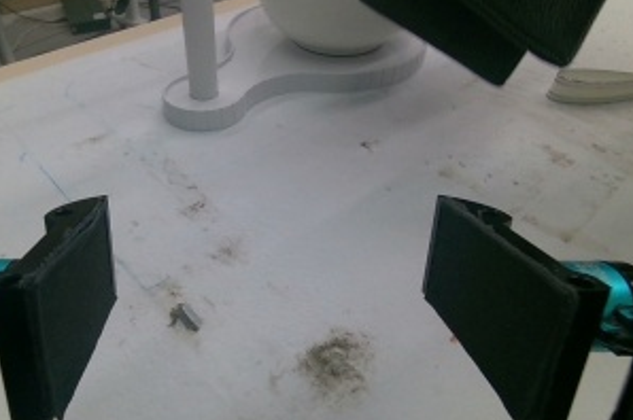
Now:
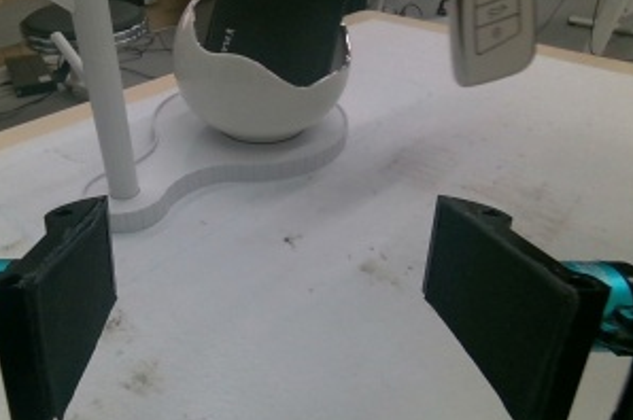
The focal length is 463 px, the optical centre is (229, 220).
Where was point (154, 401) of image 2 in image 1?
[239, 270]
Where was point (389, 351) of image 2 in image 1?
hidden
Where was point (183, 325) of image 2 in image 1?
[264, 211]
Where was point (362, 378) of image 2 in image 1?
hidden
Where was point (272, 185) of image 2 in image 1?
[348, 96]
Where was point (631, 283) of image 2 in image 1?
on the gripper
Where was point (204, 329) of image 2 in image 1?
[285, 215]
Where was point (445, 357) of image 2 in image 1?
hidden
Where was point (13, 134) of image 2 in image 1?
[91, 44]
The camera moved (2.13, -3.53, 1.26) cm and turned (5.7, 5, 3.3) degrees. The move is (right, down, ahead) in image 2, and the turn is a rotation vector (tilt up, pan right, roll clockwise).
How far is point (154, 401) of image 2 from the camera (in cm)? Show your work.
In image 1: (239, 270)
Lens distortion: small
Without the rotation = (239, 270) rotated by (-5.7, -5, -3.3) degrees = (203, 318)
Parallax in y = 318 − 401 = -83 px
Pixels from centre = 318 − 220 = 98 px
Depth = (focal length × move down − pixels from centre × move ahead) / parallax = (463 × (-3.53) − 98 × 1.26) / (-83) = (-1634.39 − 123.48) / (-83) = -1757.87 / (-83) = 21.2 cm
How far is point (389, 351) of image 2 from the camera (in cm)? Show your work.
In image 1: hidden, so can't triangulate
Depth by eye ≈ 22.8 cm
